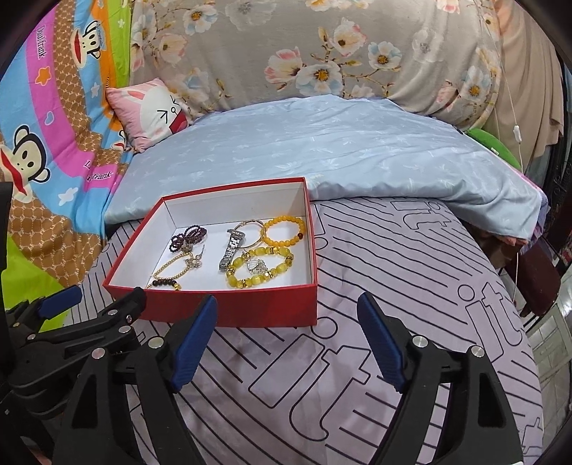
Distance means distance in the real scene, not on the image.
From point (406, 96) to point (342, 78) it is 0.33 metres.
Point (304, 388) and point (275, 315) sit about 0.07 metres from each other.
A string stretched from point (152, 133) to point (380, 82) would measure 1.06 metres.
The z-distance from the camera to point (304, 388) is 0.16 metres.
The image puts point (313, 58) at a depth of 0.74 metres.
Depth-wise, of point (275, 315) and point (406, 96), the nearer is point (275, 315).
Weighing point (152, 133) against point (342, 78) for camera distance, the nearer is point (152, 133).
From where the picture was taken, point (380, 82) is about 0.80 metres away.
